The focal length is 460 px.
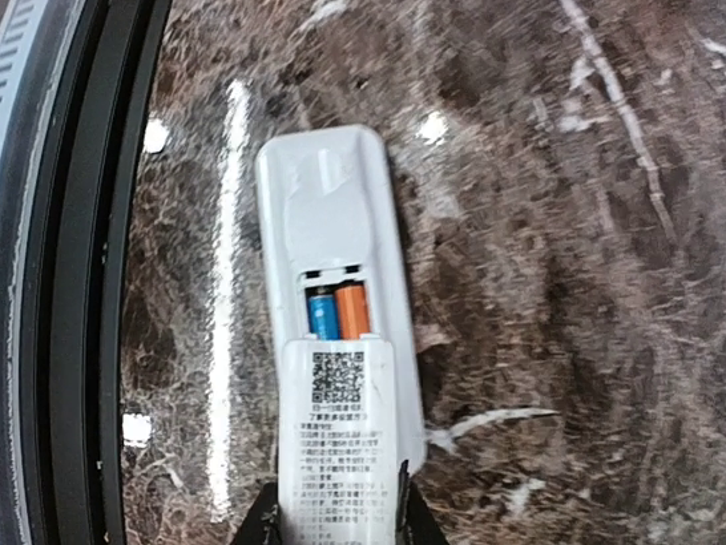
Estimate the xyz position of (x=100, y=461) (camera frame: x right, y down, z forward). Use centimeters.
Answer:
(-11.6, 8.5, 16.7)

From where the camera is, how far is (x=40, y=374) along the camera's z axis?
170mm

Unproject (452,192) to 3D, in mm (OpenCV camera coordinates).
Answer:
(36, -32, 179)

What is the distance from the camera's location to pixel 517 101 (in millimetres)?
184

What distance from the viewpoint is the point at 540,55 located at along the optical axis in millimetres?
188

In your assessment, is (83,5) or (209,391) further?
(83,5)

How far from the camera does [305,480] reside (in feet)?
0.268

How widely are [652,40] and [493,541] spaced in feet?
0.845

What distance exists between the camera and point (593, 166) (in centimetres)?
18.1

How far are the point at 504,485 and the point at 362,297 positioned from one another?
9.8 cm

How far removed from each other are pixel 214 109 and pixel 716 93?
0.861 feet

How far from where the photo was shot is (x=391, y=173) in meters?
0.180

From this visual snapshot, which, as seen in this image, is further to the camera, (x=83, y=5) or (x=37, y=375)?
(x=83, y=5)

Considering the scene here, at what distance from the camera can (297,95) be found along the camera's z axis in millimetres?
185

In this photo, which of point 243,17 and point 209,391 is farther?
point 243,17

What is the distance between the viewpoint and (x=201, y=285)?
6.87 inches

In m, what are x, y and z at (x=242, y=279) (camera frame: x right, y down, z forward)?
(-0.047, 0.003, 0.175)

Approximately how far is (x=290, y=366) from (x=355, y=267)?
0.224ft

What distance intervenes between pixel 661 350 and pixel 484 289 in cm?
9.0

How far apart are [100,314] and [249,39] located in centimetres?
14.2

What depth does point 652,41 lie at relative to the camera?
190mm
